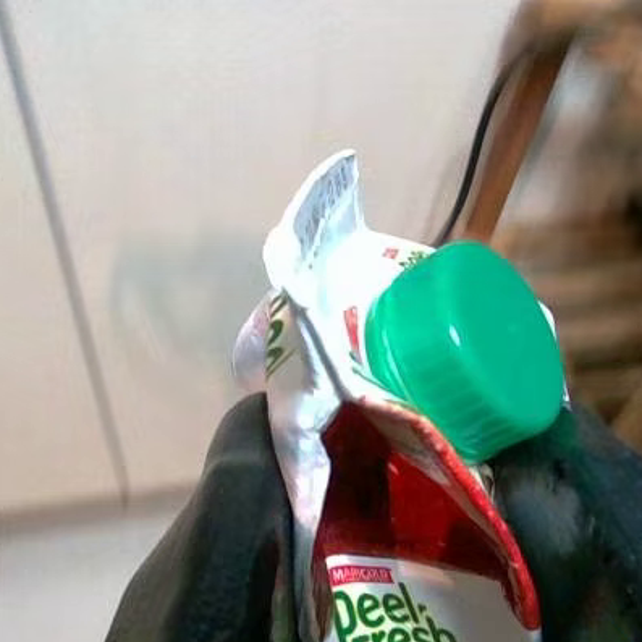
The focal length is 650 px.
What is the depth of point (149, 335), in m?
0.553
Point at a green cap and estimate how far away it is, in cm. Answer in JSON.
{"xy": [461, 343], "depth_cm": 7.0}
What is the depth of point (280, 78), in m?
0.400
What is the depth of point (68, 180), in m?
0.425
